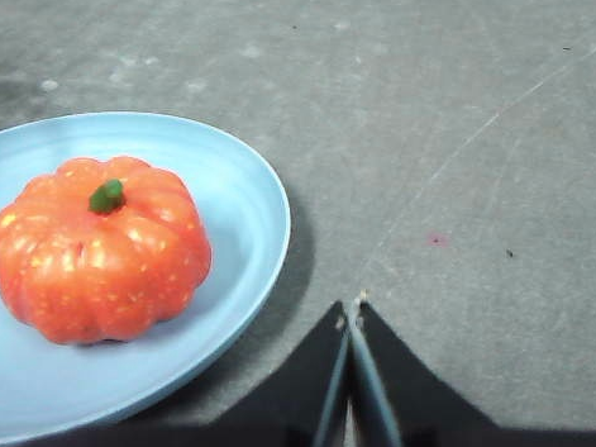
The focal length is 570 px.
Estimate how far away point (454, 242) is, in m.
0.291
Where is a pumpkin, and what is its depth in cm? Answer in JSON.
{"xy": [100, 250], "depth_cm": 20.4}
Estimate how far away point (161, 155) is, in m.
0.325
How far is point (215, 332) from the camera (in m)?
0.244
